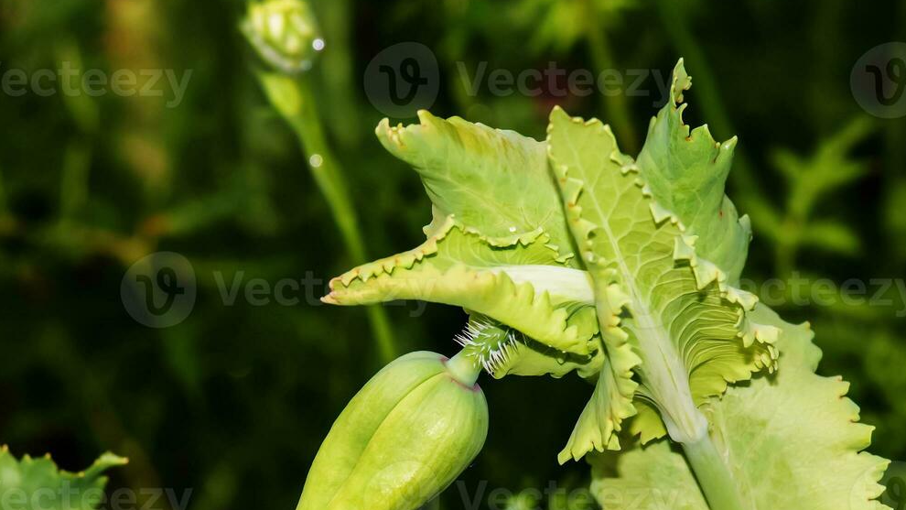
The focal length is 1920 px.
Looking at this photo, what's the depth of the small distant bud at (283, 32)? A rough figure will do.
Looks like 25 cm.
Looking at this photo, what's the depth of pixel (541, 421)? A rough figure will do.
Looks like 30 cm.
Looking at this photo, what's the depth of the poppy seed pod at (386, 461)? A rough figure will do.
Looks like 19 cm.
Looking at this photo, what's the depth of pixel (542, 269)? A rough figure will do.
Looks like 19 cm.
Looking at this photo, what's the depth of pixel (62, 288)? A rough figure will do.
Looks like 35 cm.
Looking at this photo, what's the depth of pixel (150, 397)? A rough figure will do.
Looks like 35 cm.
